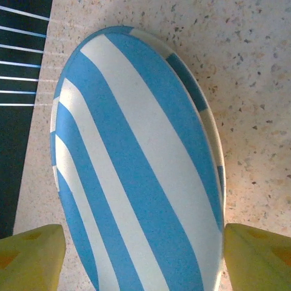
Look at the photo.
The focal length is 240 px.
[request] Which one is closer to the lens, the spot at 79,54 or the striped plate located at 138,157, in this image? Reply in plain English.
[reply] It's the striped plate located at 138,157.
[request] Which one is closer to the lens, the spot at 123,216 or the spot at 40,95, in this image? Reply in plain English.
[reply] It's the spot at 123,216.
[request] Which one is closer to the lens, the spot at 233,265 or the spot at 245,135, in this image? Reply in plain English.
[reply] It's the spot at 233,265.
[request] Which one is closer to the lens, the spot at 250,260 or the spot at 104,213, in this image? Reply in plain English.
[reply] It's the spot at 250,260.
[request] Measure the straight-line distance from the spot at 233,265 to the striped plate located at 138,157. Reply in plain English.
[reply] Around 8.6 cm.
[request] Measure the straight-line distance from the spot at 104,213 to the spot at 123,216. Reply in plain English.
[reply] Around 2.8 cm, point to point.
